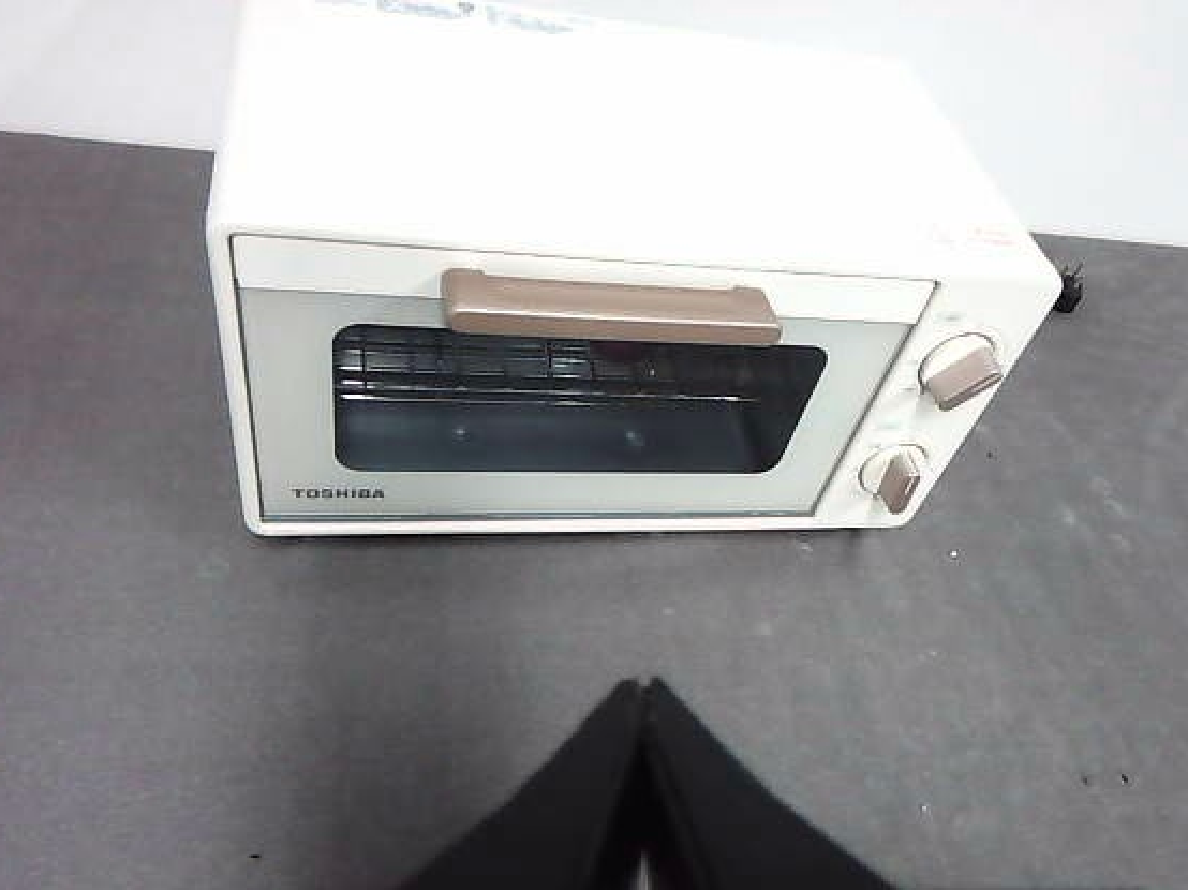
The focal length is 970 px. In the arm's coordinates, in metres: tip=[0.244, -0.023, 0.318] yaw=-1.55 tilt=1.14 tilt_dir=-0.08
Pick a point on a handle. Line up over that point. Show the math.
Handle: pixel (498, 305)
Going straight down, the gripper lands: below the image
Offset right in the image ≈ -0.032 m
Offset up in the image ≈ 0.244 m
Image right, in the arm's axes = (cos(yaw), sin(yaw)) = (cos(-1.55), sin(-1.55)) = (0.021, -1.000)
Image up, in the arm's axes = (-sin(yaw), cos(yaw)) = (1.000, 0.021)
Move = offset right · image right + offset up · image up = -0.032 · (0.021, -1.000) + 0.244 · (1.000, 0.021) = (0.243, 0.037) m
New position = tip + move = (0.244, -0.023) + (0.243, 0.037) = (0.487, 0.014) m
Length of the move = √(0.243² + 0.037²) = 0.246 m
Lined up before moving (within 0.02 m)? 0.246 ≥ 0.02, so no
